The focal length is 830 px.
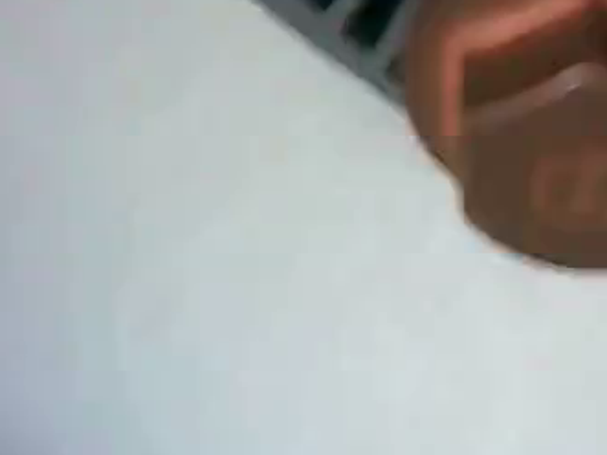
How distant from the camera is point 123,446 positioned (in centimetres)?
29.1

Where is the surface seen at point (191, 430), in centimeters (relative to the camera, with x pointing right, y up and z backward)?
(-3.9, -7.0, -28.8)

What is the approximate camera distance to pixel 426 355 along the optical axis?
0.918 ft

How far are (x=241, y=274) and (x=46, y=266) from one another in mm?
69

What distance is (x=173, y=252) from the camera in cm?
29.4

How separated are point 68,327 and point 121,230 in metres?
0.039

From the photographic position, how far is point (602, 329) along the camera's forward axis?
0.895 ft

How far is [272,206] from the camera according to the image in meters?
0.291

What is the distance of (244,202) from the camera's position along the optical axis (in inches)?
11.51

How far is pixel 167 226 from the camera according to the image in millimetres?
295

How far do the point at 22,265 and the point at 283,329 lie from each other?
0.311ft

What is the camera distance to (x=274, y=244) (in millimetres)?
290

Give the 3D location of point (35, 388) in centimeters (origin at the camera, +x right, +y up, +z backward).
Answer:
(-9.4, -5.7, -29.6)

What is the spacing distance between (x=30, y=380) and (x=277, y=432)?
8.9cm

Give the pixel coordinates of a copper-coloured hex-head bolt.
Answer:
(591,112)
